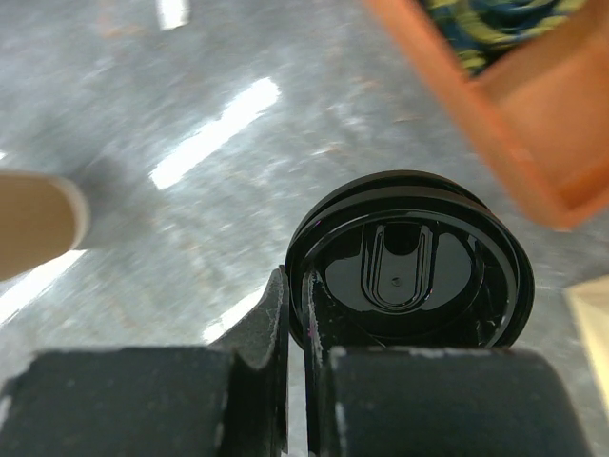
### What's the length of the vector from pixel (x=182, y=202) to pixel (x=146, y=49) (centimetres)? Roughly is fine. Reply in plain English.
Pixel (x=182, y=202) and pixel (x=146, y=49) sit about 11 centimetres from each other.

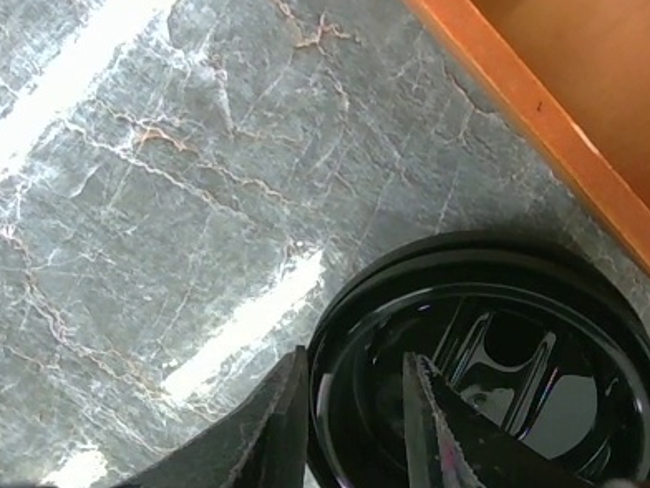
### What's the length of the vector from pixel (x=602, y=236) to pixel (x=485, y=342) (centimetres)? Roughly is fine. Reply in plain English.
Pixel (x=602, y=236) and pixel (x=485, y=342) sit about 5 centimetres from each other.

